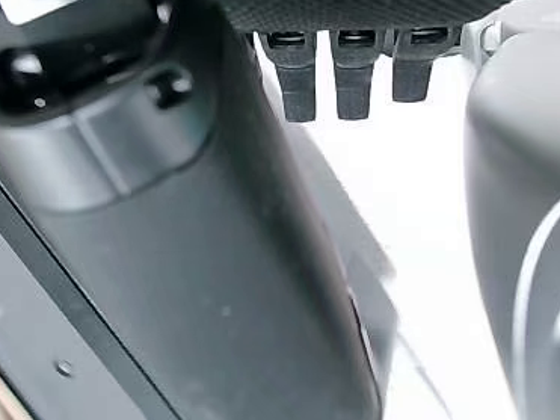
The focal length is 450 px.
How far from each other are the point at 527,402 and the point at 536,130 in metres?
0.07

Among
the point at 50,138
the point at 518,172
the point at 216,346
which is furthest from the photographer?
the point at 518,172

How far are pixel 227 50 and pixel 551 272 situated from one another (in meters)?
0.08

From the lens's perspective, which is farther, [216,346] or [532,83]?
[532,83]

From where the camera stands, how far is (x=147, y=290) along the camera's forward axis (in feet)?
0.21

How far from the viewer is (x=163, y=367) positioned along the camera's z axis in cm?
7.3

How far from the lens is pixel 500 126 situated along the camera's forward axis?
0.415ft

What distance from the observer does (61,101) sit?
0.178 ft

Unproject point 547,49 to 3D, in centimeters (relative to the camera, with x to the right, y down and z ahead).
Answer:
(10.5, -6.3, 16.9)

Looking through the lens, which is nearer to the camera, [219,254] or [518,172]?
[219,254]

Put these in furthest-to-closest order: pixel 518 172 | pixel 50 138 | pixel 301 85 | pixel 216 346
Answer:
pixel 301 85, pixel 518 172, pixel 216 346, pixel 50 138

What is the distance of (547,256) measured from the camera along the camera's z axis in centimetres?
9.2

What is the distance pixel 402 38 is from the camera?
0.12 m

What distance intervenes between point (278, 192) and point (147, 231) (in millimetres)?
21

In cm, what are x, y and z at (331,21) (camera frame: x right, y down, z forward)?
(1.1, -4.1, 9.5)

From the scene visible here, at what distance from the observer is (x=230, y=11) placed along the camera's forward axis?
0.251 feet

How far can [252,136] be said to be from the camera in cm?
6.4

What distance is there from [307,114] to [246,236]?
126 millimetres

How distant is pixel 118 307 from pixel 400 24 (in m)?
0.08

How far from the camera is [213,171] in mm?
60

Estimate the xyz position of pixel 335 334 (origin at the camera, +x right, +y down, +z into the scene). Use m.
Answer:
(0.010, 0.023, 0.087)

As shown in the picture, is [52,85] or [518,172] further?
[518,172]

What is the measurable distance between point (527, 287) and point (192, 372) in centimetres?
7.0
